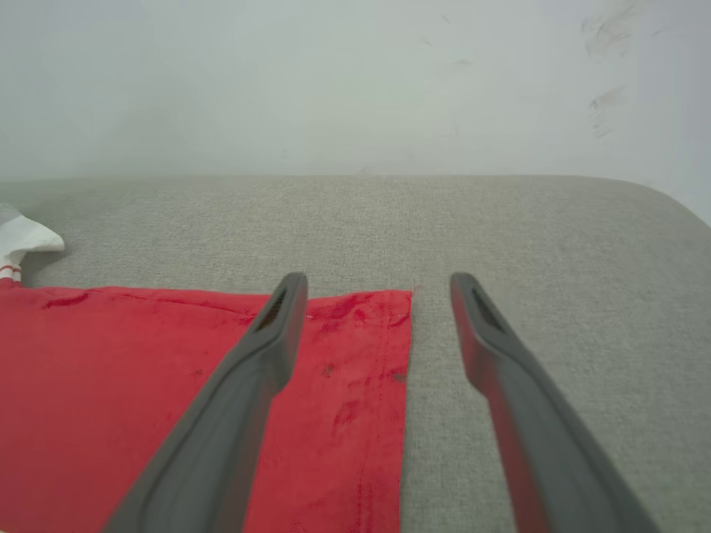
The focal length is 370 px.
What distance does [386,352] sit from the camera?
208 millimetres

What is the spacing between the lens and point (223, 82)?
1.708ft

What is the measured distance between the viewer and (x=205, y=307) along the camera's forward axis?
0.803 feet

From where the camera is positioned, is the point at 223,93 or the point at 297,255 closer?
the point at 297,255

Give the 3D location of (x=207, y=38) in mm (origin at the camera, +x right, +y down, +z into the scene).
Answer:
(-199, -308, 486)

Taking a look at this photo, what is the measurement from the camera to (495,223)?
0.30 m

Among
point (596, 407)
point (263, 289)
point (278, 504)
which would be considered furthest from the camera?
point (263, 289)

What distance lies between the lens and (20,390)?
20.8 cm

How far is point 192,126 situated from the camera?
56.9 centimetres

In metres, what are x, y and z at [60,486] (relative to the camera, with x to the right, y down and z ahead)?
(-0.139, 0.104, 0.170)

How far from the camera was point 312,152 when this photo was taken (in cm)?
57.6

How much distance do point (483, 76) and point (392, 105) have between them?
0.13 m

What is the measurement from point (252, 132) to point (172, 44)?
149mm

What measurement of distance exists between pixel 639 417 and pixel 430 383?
10.9 cm

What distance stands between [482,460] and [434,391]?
0.129 feet

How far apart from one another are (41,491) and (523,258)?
12.28 inches

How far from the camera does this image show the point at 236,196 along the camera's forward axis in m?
0.37

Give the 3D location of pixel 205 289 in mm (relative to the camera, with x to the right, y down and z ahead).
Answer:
(-106, 16, 260)

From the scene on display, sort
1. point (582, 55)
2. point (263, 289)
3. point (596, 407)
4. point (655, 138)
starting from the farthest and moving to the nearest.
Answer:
point (655, 138) → point (582, 55) → point (263, 289) → point (596, 407)

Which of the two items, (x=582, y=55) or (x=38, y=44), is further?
(x=38, y=44)

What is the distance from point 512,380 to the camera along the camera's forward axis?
72 mm

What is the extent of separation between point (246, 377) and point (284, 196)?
1.007 feet

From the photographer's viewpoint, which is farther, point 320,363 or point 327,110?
point 327,110
